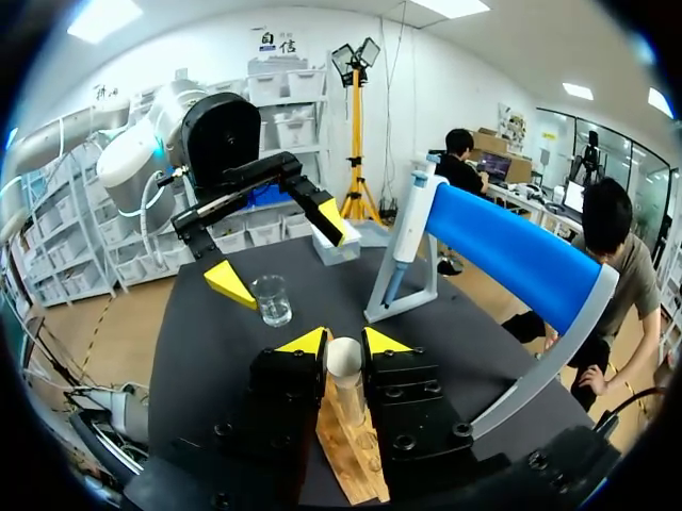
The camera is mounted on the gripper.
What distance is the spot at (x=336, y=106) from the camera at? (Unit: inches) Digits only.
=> 77.6
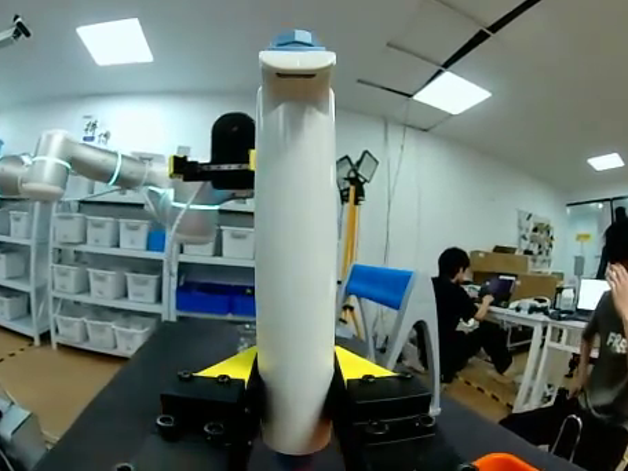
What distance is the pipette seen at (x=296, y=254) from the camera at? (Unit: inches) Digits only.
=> 3.0
